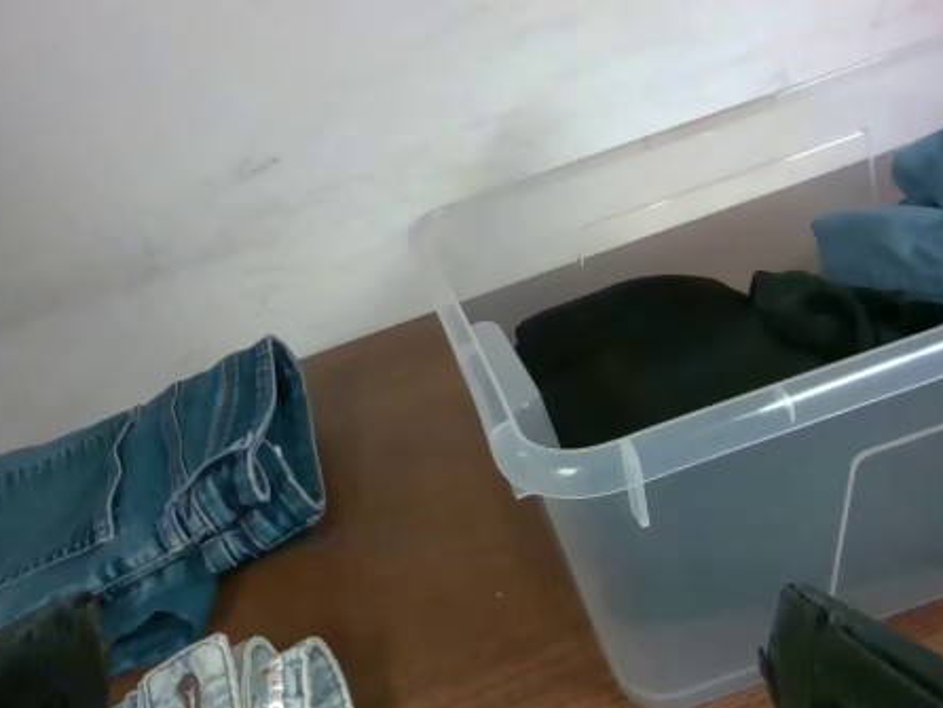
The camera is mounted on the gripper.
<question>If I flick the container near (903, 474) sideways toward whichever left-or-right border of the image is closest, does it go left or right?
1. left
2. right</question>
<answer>2. right</answer>
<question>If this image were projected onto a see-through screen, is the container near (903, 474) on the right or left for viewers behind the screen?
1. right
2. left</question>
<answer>2. left</answer>
